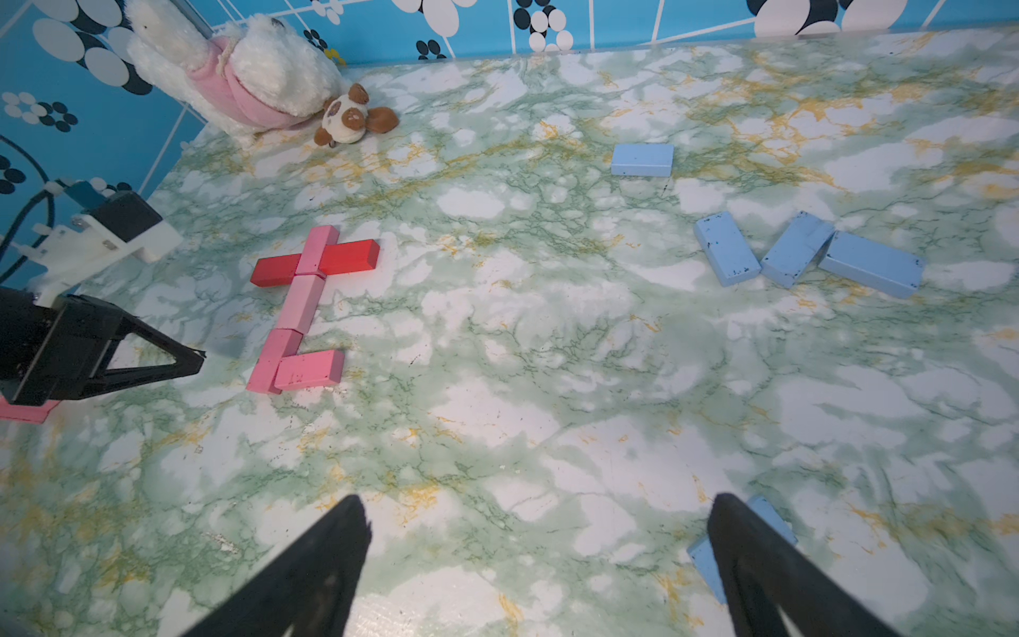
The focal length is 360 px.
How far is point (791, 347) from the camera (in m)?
0.276
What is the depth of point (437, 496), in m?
0.280
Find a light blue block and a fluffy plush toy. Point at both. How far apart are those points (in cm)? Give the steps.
Light blue block: at (879, 266), depth ≈ 27.5 cm
Fluffy plush toy: at (348, 118), depth ≈ 46.4 cm
Offset across the image ≈ 54.6 cm
Depth offset = 46.4 − 27.5 = 18.9 cm
Straight-line distance = √(offset across the image² + depth offset²) = √(54.6² + 18.9²) = 57.8 cm
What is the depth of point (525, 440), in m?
0.284
